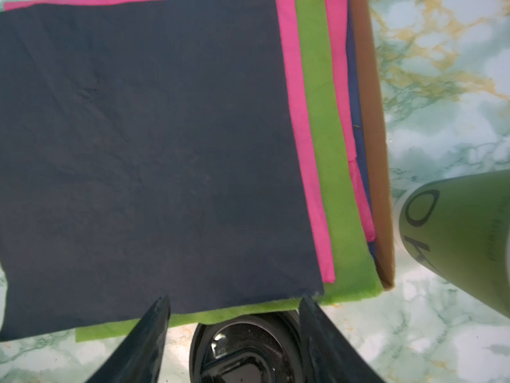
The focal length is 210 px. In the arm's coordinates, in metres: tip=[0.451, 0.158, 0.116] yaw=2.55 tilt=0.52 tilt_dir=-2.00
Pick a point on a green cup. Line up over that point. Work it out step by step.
Green cup: pixel (466, 242)
Spot straight below the gripper: (236, 276)
Gap right in the image ~ 0.121 m
Gap up in the image ~ 0.023 m
Image right, in the arm's axes = (cos(yaw), sin(yaw)) = (cos(2.55), sin(2.55)) = (-0.830, 0.558)
Image up, in the arm's axes = (-sin(yaw), cos(yaw)) = (-0.558, -0.830)
Move = gap right * image right + gap up * image up = 0.121 * (-0.830, 0.558) + 0.023 * (-0.558, -0.830) = (-0.113, 0.048) m
New position = tip + move = (0.451, 0.158) + (-0.113, 0.048) = (0.338, 0.206) m
Length of the move = sqrt((-0.113)**2 + 0.048**2) = 0.123 m
Lined up before the move (within 0.02 m)? 0.123 >= 0.02, so no
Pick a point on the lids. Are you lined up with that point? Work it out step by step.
Lids: pixel (244, 351)
Spot straight below the gripper: (236, 276)
Gap right in the image ~ 0.004 m
Gap up in the image ~ -0.049 m
Image right, in the arm's axes = (cos(yaw), sin(yaw)) = (cos(2.55), sin(2.55)) = (-0.830, 0.558)
Image up, in the arm's axes = (-sin(yaw), cos(yaw)) = (-0.558, -0.830)
Move = gap right * image right + gap up * image up = 0.004 * (-0.830, 0.558) + (-0.049) * (-0.558, -0.830) = (0.024, 0.043) m
New position = tip + move = (0.451, 0.158) + (0.024, 0.043) = (0.475, 0.201) m
Length of the move = sqrt(0.024**2 + 0.043**2) = 0.049 m
Lined up (within 0.02 m)? 0.049 >= 0.02, so no
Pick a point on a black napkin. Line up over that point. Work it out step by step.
Black napkin: pixel (141, 159)
Spot straight below the gripper: (236, 276)
Gap right in the image ~ -0.062 m
Gap up in the image ~ 0.068 m
Image right, in the arm's axes = (cos(yaw), sin(yaw)) = (cos(2.55), sin(2.55)) = (-0.830, 0.558)
Image up, in the arm's axes = (-sin(yaw), cos(yaw)) = (-0.558, -0.830)
Move = gap right * image right + gap up * image up = -0.062 * (-0.830, 0.558) + 0.068 * (-0.558, -0.830) = (0.014, -0.091) m
New position = tip + move = (0.451, 0.158) + (0.014, -0.091) = (0.465, 0.067) m
Length of the move = sqrt(0.014**2 + (-0.091)**2) = 0.092 m
Lined up before the move (within 0.02 m)? 0.092 >= 0.02, so no
